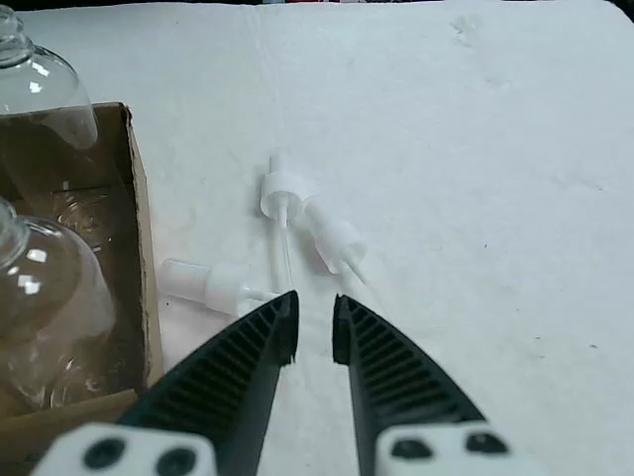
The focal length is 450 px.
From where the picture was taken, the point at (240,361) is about 4.1 inches away.
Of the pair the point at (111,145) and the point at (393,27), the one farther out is the point at (393,27).
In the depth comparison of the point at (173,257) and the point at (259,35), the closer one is the point at (173,257).
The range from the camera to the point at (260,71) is 13.7 inches.
